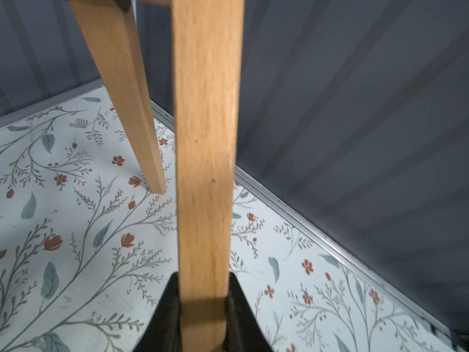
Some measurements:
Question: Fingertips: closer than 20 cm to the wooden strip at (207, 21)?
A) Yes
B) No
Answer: A) Yes

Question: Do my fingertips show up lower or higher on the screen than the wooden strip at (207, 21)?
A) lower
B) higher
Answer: A) lower

